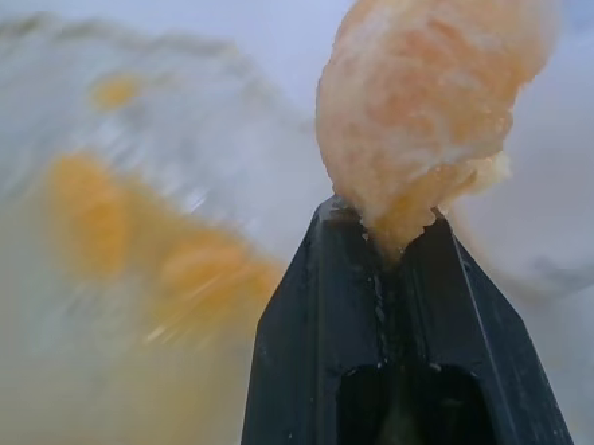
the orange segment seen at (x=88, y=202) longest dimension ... 4.4 cm
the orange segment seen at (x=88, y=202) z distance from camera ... 18.0 cm
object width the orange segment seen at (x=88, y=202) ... 2.2 cm
